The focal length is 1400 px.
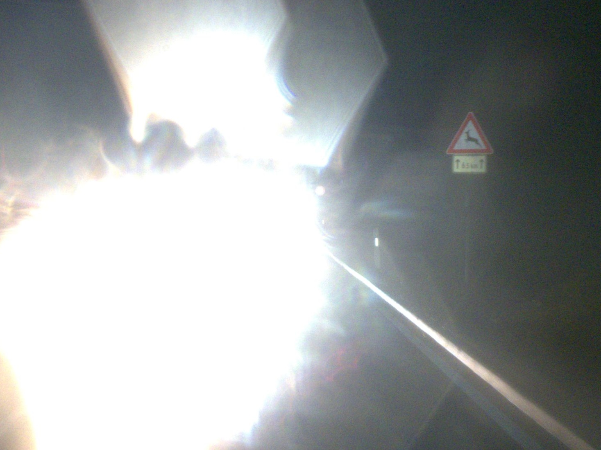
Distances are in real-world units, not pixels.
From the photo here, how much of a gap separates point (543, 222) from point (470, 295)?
3.85m

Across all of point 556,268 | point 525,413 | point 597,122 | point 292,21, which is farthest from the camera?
point 292,21

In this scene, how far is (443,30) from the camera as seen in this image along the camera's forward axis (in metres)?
24.2

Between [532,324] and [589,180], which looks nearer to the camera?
[532,324]

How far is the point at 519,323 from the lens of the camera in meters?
17.2

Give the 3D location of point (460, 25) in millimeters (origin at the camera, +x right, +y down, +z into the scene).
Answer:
(2774, -3431, 24298)

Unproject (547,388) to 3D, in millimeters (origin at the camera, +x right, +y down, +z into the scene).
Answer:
(2075, 1359, 11790)

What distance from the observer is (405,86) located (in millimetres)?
24401

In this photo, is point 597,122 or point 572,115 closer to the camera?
point 597,122

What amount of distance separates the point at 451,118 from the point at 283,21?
1990cm

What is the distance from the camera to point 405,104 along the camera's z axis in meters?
24.5

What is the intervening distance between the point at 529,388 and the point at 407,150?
44.0 feet

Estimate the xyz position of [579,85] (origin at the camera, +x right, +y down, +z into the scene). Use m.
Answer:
(4.81, -2.39, 24.25)

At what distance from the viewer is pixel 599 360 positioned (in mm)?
14535

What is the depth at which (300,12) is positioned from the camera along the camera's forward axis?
43.7m

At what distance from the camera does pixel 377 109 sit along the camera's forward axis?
24412 millimetres

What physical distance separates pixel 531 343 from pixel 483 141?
28.1ft

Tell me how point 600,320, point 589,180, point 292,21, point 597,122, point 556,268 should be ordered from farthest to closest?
point 292,21 → point 589,180 → point 597,122 → point 556,268 → point 600,320

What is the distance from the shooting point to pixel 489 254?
24344 mm

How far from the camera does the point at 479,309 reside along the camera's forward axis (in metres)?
20.7

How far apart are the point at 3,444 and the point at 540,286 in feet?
42.5

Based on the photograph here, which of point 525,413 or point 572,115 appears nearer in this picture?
point 525,413

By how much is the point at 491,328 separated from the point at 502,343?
132 centimetres
